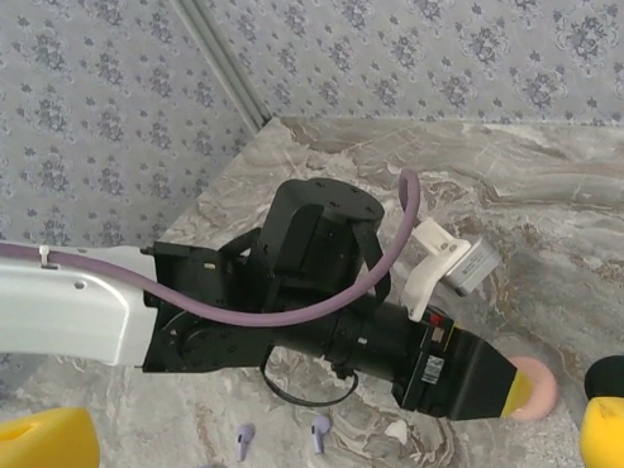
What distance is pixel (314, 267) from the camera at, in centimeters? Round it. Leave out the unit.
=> 32
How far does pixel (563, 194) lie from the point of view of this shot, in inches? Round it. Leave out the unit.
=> 20
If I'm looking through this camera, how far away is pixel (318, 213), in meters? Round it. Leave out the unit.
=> 0.31
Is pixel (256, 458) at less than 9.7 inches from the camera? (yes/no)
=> no
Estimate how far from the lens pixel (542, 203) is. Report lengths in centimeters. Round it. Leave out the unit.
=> 52
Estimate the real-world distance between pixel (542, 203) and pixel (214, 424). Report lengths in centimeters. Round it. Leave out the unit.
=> 41
